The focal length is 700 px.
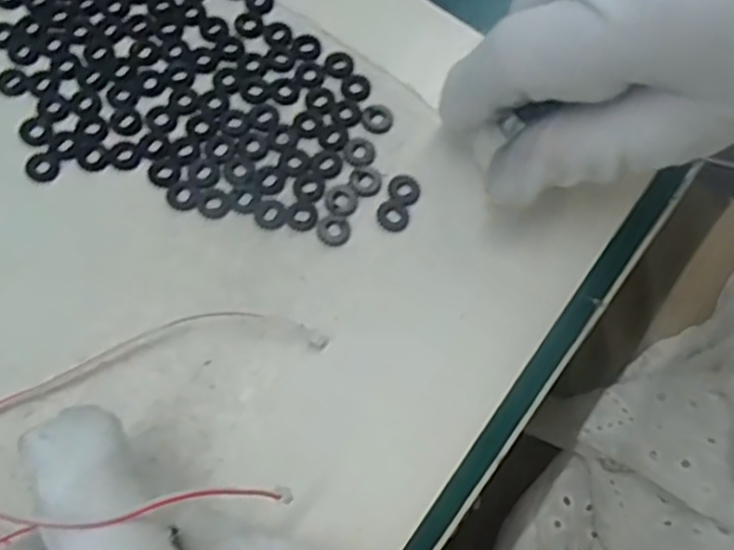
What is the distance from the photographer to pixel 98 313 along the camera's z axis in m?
0.213

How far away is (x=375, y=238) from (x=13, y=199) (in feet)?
0.380

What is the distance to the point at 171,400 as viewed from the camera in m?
0.205

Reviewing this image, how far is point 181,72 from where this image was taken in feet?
0.792

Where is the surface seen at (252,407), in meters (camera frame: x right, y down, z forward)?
(-0.033, 0.038, 0.203)

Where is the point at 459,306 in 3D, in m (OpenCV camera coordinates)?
(0.029, 0.010, 0.219)

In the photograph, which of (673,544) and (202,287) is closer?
(202,287)

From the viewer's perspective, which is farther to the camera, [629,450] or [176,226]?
[629,450]

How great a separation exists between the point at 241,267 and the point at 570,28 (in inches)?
4.60

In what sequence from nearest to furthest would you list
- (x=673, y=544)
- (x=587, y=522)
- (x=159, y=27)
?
(x=159, y=27), (x=673, y=544), (x=587, y=522)

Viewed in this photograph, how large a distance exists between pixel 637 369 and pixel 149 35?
27.5 centimetres

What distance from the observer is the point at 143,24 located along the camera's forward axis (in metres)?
0.247

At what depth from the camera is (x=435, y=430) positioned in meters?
0.207

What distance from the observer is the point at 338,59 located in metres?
0.245

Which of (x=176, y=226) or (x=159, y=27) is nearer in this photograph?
(x=176, y=226)

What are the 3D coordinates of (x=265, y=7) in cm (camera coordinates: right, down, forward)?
(-3.7, -9.7, 25.3)

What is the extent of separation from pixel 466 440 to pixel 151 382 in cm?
9.5

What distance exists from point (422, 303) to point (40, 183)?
0.420 ft

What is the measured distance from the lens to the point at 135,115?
236 mm

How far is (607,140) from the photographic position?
0.188m

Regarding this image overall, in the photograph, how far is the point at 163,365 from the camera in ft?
0.681

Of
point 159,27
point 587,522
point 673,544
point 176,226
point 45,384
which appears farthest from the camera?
point 587,522

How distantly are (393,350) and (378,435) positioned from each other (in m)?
0.026
